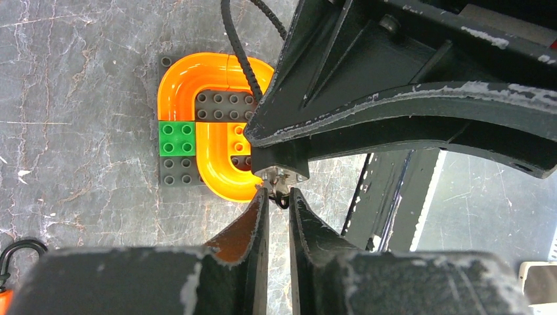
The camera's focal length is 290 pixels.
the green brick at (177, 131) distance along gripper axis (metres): 0.100
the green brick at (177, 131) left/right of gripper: left
